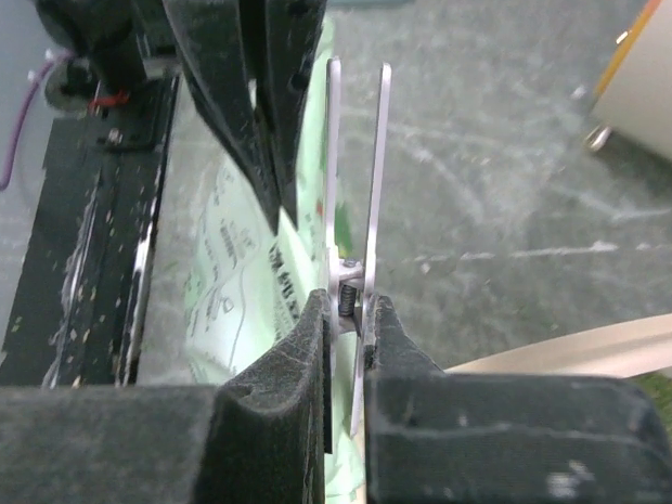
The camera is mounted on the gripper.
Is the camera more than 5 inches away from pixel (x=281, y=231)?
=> Yes
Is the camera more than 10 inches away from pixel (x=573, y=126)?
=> Yes
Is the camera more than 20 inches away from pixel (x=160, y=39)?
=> No
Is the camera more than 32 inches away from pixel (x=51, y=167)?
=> No
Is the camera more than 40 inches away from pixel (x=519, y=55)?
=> No
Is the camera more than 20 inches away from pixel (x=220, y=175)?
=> No
